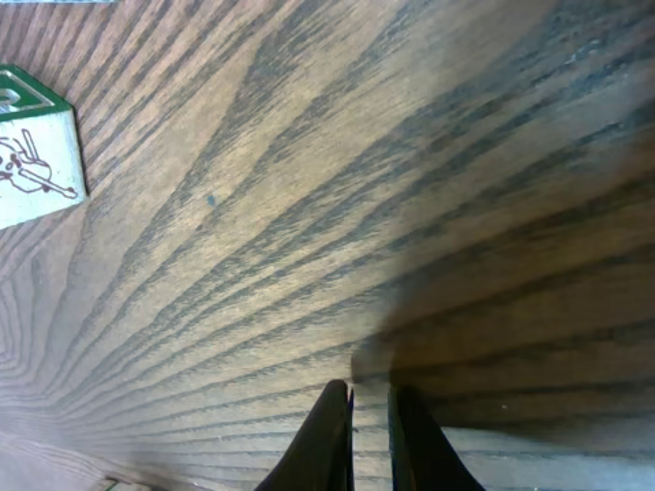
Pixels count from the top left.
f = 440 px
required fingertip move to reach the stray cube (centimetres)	left: 9, then up: 5, then forward: 4
